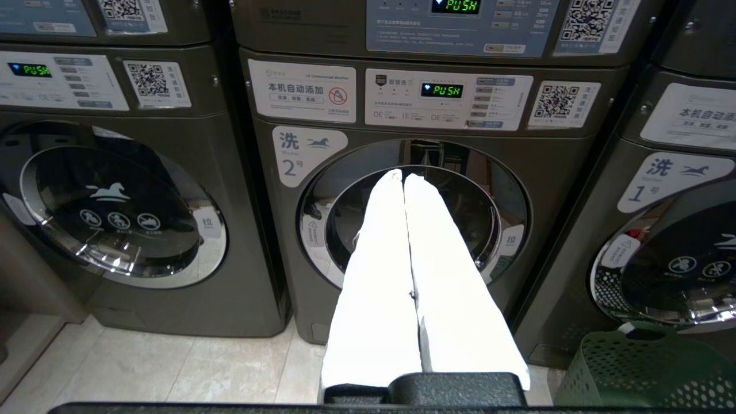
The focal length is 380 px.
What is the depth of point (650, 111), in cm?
65.4
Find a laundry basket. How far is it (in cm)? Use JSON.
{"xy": [640, 367], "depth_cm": 110.2}
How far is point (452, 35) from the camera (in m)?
0.583
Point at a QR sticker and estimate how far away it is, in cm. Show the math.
Position in the image: (566, 98)
Endpoints: (535, 103), (592, 105)
Size in pixels = sqrt((592 - 535)^2 + (105 - 103)^2) = 57 px
Physical size: about 10.3 cm
Distance from the camera = focal length * physical size / size in pixels = 380 * 10.3 / 57 = 68.7 cm
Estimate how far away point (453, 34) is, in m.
0.582
